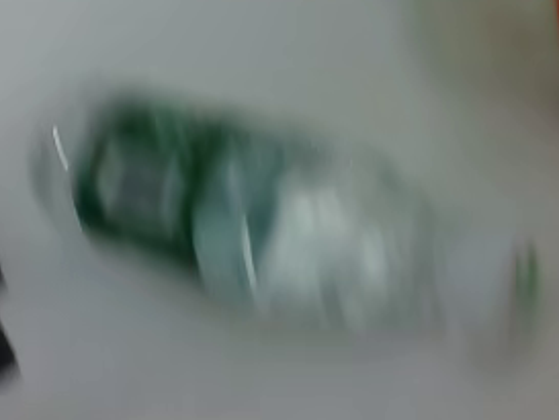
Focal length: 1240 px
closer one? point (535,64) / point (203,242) point (203,242)
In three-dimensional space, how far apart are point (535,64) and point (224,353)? 153 mm
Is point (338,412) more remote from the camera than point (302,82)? no
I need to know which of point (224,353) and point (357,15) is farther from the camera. point (357,15)
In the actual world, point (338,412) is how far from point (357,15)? 181 mm
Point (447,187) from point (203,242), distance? 93 mm
